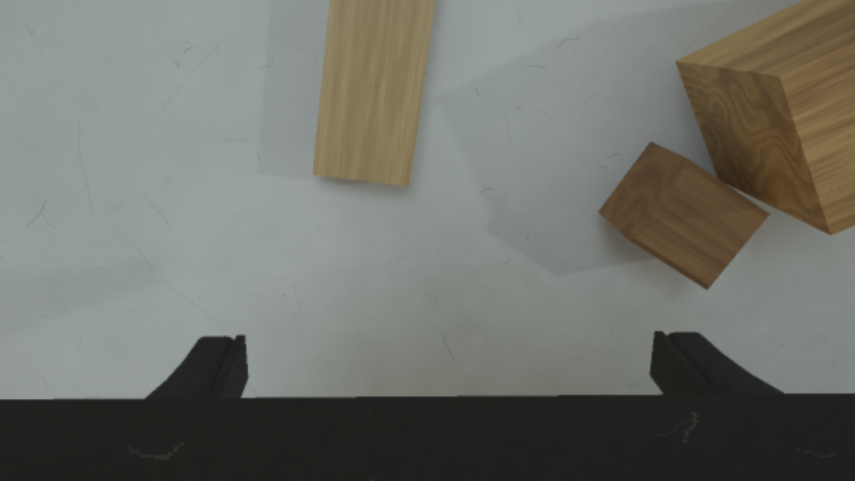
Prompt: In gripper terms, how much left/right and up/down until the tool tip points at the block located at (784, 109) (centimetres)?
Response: 7 to the right and 3 up

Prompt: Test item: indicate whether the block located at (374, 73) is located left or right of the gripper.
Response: left

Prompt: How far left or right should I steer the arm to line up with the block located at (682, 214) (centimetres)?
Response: 6 to the right

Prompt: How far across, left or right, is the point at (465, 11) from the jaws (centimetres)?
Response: 1 to the right

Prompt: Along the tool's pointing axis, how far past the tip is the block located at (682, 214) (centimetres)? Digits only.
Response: 7

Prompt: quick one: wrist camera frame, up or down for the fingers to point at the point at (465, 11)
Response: up

